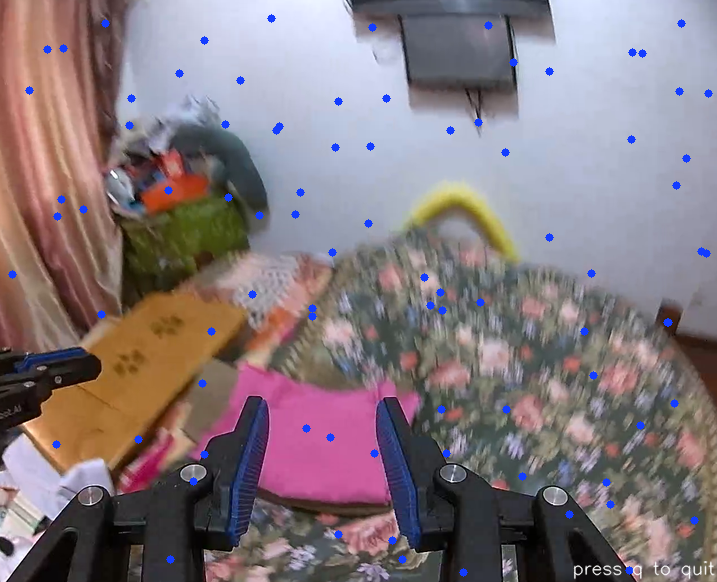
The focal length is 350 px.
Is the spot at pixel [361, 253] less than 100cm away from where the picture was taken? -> yes
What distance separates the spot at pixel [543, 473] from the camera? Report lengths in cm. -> 27.4cm
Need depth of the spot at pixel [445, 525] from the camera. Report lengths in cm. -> 5.9cm
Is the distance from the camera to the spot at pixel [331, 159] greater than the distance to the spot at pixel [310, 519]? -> yes
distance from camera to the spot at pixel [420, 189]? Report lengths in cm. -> 136.9cm
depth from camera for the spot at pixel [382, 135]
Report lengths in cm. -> 130.4cm
